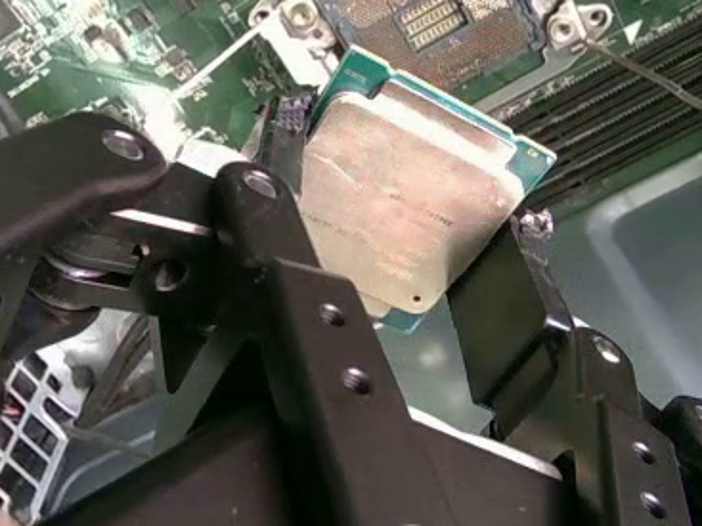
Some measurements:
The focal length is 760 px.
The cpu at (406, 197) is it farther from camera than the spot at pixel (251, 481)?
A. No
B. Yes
B.
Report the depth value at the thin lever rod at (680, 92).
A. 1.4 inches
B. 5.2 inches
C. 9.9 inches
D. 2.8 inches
C.
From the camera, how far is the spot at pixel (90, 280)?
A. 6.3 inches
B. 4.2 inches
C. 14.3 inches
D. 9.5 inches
B.
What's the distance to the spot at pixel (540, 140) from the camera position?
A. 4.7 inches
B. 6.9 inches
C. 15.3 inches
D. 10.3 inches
D.
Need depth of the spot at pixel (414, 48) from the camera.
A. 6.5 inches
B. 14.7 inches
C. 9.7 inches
C.
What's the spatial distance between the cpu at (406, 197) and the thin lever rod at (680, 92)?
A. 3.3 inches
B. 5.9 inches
B.
